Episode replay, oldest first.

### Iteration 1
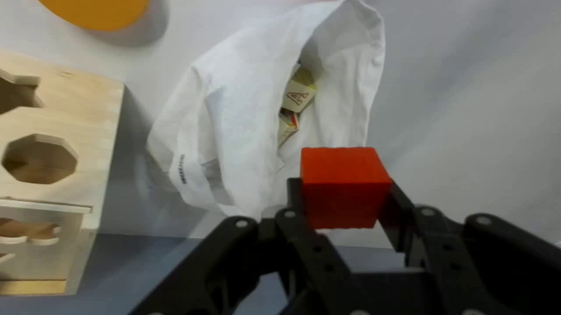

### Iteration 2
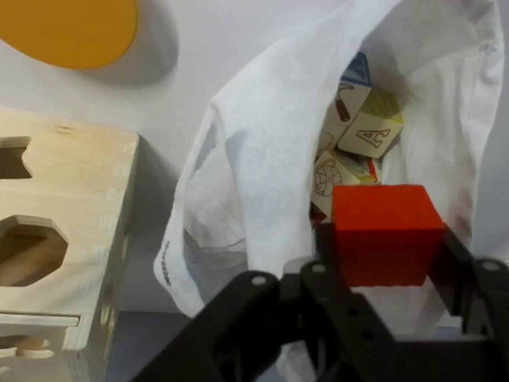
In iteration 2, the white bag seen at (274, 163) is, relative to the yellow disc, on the right.
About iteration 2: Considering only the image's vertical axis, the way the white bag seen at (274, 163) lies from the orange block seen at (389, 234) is up.
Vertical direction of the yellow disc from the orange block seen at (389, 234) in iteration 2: up
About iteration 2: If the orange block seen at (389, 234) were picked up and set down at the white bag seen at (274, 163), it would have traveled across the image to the left.
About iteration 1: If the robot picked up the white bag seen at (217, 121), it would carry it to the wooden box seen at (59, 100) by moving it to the left in the frame.
